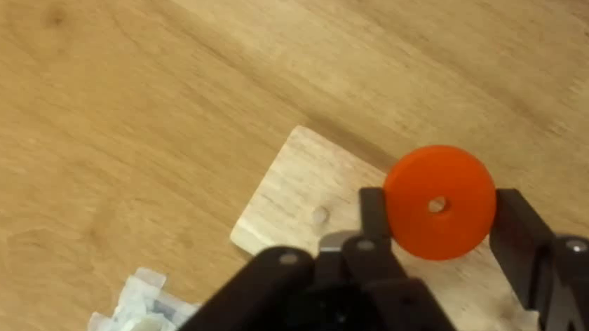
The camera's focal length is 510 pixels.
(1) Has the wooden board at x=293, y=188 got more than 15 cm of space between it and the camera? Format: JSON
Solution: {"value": true}
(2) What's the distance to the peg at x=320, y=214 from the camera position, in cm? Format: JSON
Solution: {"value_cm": 20.0}
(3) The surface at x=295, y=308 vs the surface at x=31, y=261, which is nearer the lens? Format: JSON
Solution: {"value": "surface at x=295, y=308"}
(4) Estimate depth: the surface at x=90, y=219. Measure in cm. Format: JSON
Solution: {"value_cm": 22.3}
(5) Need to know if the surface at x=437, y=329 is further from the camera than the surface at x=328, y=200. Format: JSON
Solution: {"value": false}
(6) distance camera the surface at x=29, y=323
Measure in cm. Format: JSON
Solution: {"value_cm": 22.1}
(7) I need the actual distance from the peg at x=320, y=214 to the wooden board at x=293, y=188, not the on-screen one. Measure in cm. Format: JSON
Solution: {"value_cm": 1.5}
